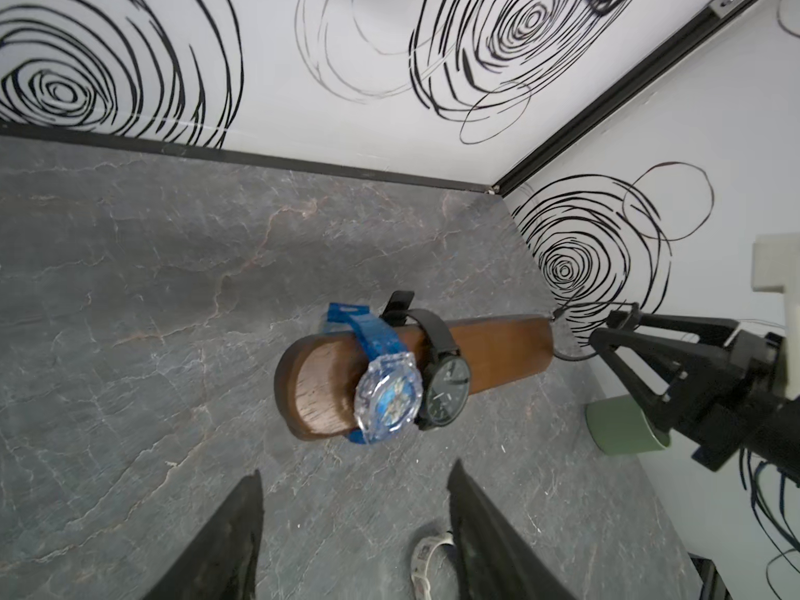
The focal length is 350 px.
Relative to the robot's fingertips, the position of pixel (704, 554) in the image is lower.
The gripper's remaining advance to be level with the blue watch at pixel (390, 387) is 2.6 in.
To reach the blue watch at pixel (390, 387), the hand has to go right.
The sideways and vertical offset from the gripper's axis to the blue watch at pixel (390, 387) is 0.7 in right and 1.0 in down.
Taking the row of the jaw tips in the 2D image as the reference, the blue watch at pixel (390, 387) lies above it.
